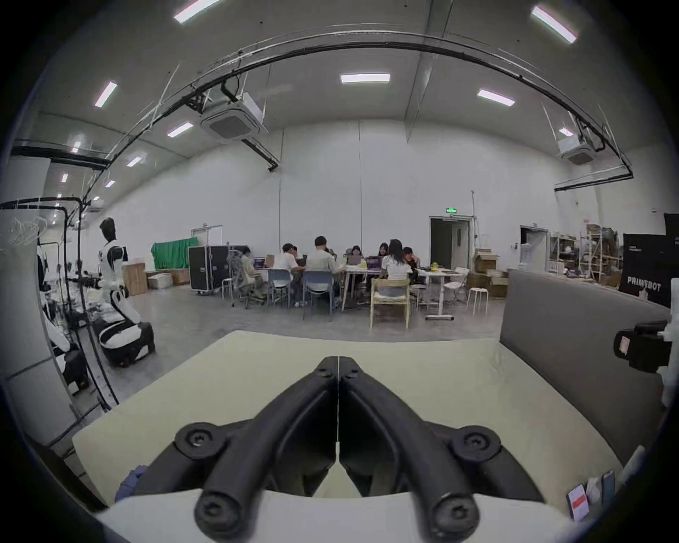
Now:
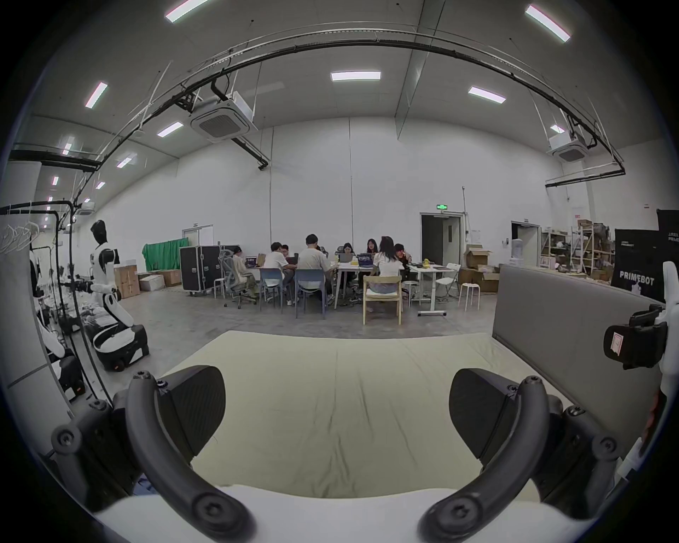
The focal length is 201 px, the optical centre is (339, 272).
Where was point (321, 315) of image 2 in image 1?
[328, 317]
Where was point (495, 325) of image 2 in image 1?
[503, 330]
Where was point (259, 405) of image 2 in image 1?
[263, 405]
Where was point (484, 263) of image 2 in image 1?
[493, 268]
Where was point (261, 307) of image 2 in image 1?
[269, 308]
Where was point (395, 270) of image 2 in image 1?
[403, 273]
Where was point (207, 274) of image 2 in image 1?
[215, 274]
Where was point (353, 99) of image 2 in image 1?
[363, 101]
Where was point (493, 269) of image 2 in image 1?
[501, 273]
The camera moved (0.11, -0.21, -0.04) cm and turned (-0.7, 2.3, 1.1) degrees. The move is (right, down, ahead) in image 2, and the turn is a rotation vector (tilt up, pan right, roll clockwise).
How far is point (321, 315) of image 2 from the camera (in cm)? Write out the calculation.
Same point in image 1: (328, 317)
Lens distortion: small
Corrected for the turn = (328, 317) rotated by (0.7, -2.3, -1.1) degrees = (321, 315)
Parallax in x = 321 - 321 = 0 px, too small to triangulate
Depth by eye ≈ 331.5 cm
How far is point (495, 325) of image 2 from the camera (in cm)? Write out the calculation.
Same point in image 1: (503, 330)
Lens distortion: too large to triangulate
Depth by eye ≈ 110.5 cm
